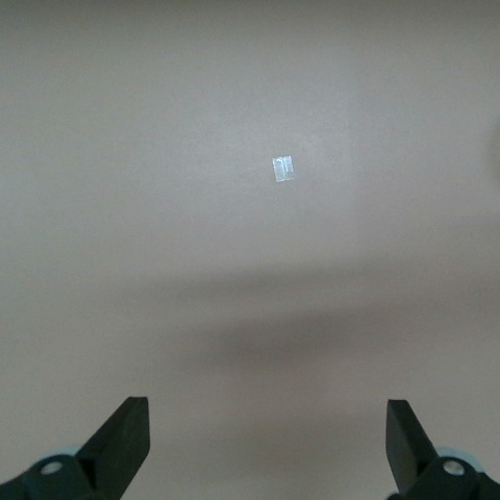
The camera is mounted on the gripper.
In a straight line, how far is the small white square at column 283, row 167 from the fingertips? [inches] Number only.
15.4
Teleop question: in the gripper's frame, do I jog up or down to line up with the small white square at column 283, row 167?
up
